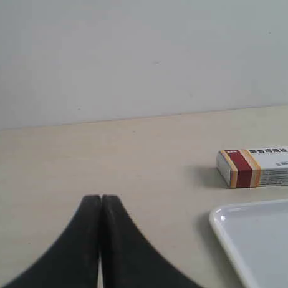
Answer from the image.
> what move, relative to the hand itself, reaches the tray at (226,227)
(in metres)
0.149 meters right, 0.161 meters down, 0.208 meters forward.
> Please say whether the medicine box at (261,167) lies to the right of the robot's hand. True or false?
True.
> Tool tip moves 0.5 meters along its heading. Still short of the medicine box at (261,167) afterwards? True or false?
False.
